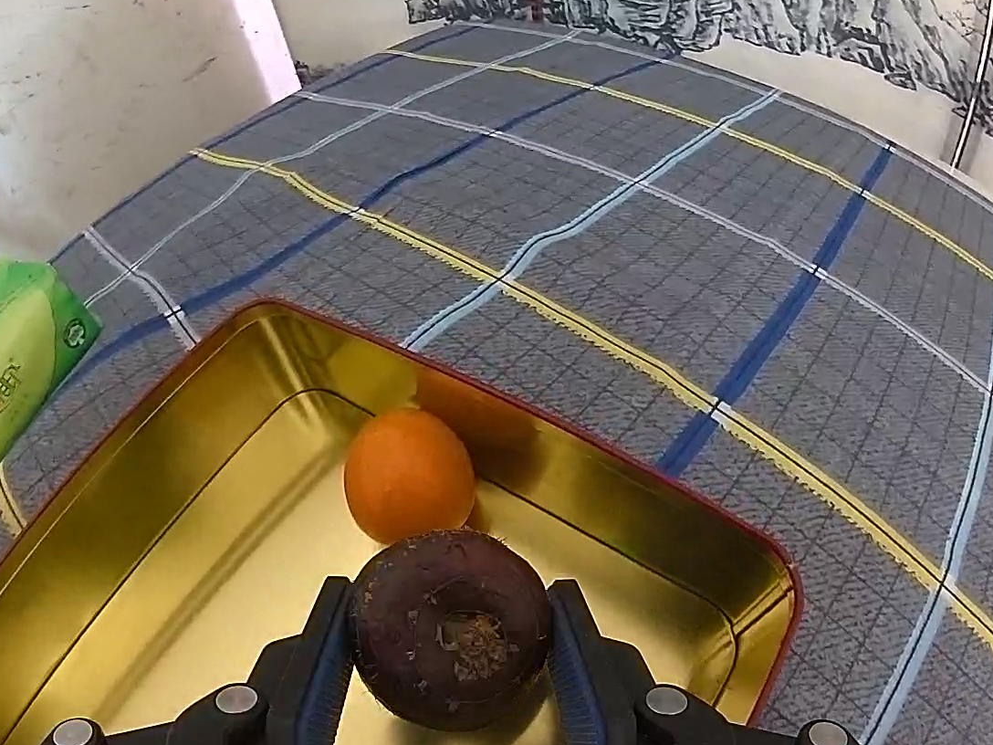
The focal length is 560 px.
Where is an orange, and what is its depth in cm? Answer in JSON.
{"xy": [407, 472], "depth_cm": 14.4}
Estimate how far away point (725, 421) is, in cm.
17.5
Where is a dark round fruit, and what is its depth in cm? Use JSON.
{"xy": [447, 612], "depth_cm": 10.2}
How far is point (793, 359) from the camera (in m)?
0.18
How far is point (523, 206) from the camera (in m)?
0.26
